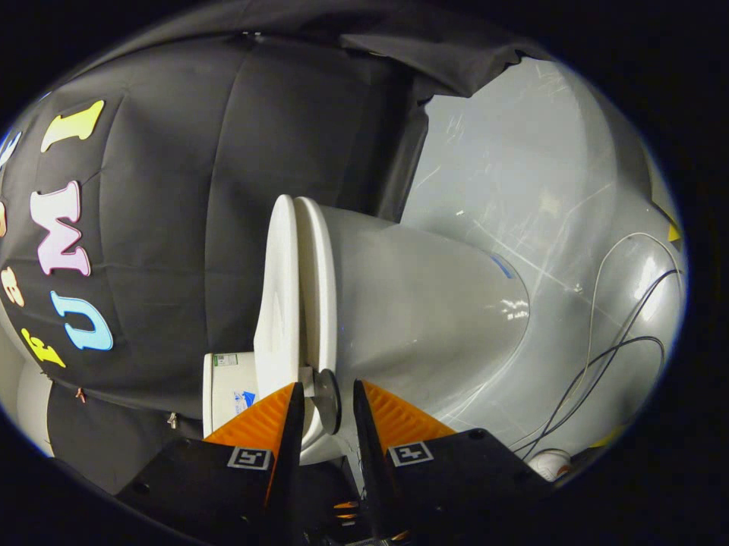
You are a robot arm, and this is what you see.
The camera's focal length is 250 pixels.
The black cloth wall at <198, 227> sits 0.57 m from the camera.
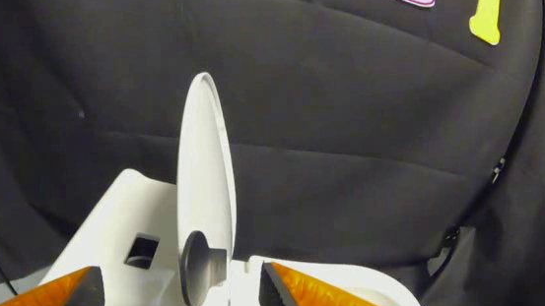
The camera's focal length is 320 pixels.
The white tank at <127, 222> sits 0.41 m from the camera.
